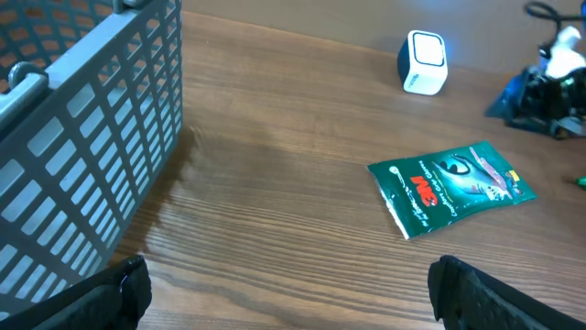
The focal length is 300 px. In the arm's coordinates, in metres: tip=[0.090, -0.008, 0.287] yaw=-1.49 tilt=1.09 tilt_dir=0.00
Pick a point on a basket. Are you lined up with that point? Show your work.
Basket: pixel (92, 99)
Going straight down, the gripper lands: below the picture
Error right in the picture ≈ -0.142 m
Error up in the picture ≈ 0.142 m
Picture right, in the arm's axes = (cos(yaw), sin(yaw)) = (cos(-1.49), sin(-1.49)) = (0.081, -0.997)
Picture up, in the arm's axes = (-sin(yaw), cos(yaw)) = (0.997, 0.081)
Move = error right * picture right + error up * picture up = -0.142 * (0.081, -0.997) + 0.142 * (0.997, 0.081) = (0.130, 0.153) m
Target = tip + move = (0.090, -0.008) + (0.130, 0.153) = (0.220, 0.145) m
Distance to move = sqrt(0.130^2 + 0.153^2) = 0.201 m
Lined up (within 0.02 m)? 0.201 >= 0.02, so no
